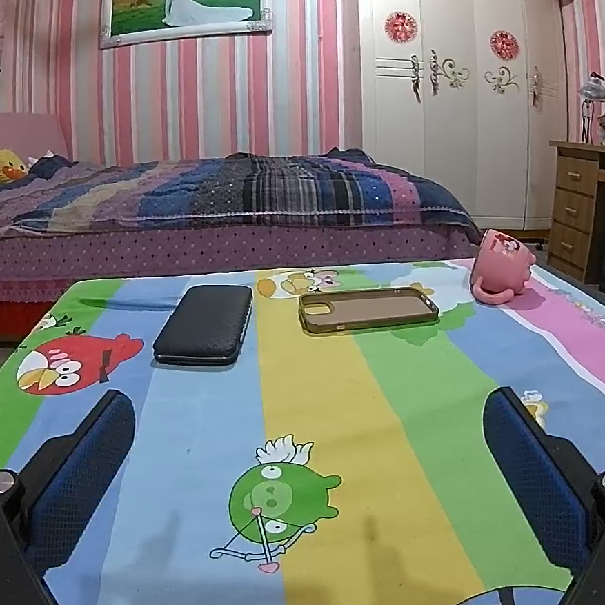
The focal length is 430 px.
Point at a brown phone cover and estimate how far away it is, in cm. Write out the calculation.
Location: (354, 310)
Endpoints: (299, 315), (433, 304)
Span in the image = √((433 - 299)² + (315 - 304)²) = 134 px
Actual span ≈ 15.7 cm
Depth = focal length × actual span / span in the image = 430 × 15.7 / 134 = 50.4 cm
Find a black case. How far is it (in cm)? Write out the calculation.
Location: (204, 329)
Endpoints: (165, 325), (247, 325)
Span in the image = 247 - 165 = 82 px
Actual span ≈ 8.5 cm
Depth = focal length × actual span / span in the image = 430 × 8.5 / 82 = 44.6 cm
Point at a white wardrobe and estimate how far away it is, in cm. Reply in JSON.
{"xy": [453, 105], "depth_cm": 250.2}
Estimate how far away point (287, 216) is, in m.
1.21
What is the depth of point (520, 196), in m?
2.71
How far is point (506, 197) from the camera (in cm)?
270.9
